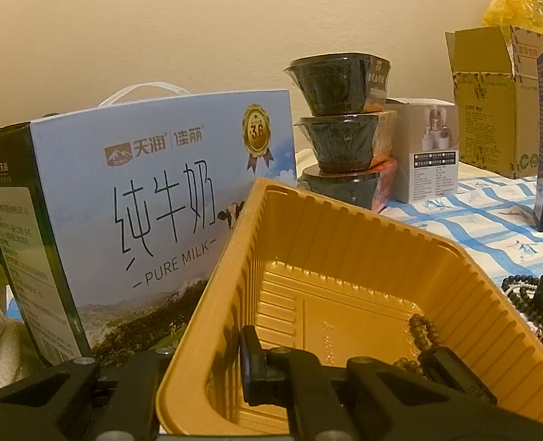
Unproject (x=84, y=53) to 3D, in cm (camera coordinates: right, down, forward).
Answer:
(-54.5, -51.9, 94.4)

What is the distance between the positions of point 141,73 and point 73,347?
3.299ft

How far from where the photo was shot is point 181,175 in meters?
0.242

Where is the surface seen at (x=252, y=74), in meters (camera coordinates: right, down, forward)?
(-0.049, -0.456, 1.099)

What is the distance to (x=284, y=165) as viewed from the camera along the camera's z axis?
36.3 centimetres

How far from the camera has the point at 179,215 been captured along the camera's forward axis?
0.244m

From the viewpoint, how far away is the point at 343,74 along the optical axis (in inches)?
19.05

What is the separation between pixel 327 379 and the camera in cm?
8.9

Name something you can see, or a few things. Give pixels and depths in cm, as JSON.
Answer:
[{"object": "yellow plastic tray", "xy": [335, 236], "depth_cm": 32.5}, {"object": "pale blue milk box", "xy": [145, 221], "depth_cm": 21.8}]

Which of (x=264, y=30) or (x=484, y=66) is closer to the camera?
(x=484, y=66)

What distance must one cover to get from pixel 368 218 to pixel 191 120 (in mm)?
174

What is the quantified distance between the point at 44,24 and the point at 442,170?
1149mm

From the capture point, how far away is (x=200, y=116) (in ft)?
0.829

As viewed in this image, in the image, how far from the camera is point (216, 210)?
0.279m

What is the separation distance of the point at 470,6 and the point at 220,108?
1.450m

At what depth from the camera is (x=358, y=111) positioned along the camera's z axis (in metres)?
0.516

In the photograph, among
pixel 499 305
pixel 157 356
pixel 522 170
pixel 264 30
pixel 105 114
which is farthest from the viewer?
pixel 264 30

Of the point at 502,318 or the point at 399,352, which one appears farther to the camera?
the point at 399,352
